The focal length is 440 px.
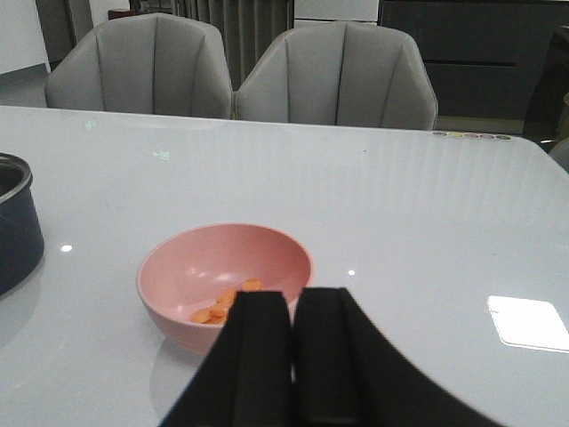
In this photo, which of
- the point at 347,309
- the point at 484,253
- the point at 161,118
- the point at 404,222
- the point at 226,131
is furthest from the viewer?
the point at 161,118

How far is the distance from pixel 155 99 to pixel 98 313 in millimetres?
920

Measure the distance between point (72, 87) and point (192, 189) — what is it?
0.71m

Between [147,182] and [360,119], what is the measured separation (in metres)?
0.65

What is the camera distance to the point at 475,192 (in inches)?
23.83

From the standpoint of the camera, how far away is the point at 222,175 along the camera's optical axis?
64.5 centimetres

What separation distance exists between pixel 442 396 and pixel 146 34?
1.25m

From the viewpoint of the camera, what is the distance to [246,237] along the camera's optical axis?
0.41 metres

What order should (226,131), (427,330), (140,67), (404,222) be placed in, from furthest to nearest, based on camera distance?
(140,67), (226,131), (404,222), (427,330)

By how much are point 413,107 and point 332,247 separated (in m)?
0.64

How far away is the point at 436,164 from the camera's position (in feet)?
2.27

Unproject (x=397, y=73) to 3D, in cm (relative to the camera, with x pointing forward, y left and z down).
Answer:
(104.2, -27.5, -30.8)

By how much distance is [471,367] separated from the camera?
0.33 meters

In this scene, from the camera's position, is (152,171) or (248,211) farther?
(152,171)

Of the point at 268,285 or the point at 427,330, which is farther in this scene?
the point at 268,285

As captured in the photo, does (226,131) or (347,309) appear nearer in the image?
(347,309)

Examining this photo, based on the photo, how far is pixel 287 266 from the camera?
1.270 feet

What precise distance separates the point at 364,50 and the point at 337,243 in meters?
0.75

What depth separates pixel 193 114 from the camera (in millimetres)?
1150

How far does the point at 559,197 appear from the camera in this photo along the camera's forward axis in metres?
0.60

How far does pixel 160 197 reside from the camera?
1.898 feet

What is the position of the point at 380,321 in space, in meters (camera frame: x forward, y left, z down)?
(0.376, -0.084, 0.101)

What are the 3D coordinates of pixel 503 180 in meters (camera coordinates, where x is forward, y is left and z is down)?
(0.643, -0.323, -0.034)
